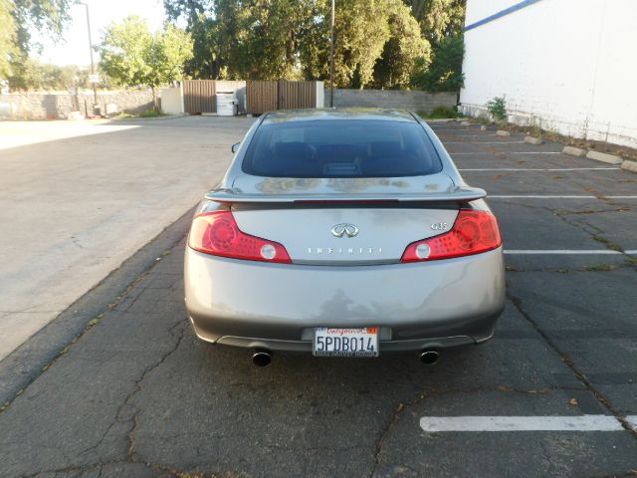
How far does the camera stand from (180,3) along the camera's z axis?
44.7 m

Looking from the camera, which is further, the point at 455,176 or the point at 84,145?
the point at 84,145

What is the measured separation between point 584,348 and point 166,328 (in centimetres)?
295

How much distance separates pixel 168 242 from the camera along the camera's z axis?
6320 millimetres

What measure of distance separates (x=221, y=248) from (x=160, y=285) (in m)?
2.21

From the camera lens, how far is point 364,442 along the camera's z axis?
269cm

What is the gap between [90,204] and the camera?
8.21 metres

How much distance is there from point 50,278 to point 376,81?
41.8m

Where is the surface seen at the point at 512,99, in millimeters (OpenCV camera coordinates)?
(8410, -6075, 23578)

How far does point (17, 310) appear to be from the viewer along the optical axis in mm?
4359

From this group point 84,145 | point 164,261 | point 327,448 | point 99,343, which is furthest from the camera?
point 84,145

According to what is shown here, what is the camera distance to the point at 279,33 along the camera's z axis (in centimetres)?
3678

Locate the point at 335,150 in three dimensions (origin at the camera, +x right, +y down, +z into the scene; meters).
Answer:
(0.12, -0.62, 3.80)

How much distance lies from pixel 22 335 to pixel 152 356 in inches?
42.6

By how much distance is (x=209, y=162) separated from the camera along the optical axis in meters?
13.1

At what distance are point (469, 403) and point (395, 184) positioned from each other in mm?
1303

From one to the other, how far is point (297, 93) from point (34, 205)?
27646mm

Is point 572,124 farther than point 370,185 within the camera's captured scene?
Yes

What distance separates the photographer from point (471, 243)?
291 cm

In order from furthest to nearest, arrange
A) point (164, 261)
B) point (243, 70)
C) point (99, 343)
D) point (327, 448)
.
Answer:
point (243, 70), point (164, 261), point (99, 343), point (327, 448)

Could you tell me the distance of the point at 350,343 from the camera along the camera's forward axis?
278cm

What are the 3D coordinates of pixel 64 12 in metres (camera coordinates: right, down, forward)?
(-22.10, -19.67, 47.16)

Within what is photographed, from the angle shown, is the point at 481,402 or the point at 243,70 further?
the point at 243,70
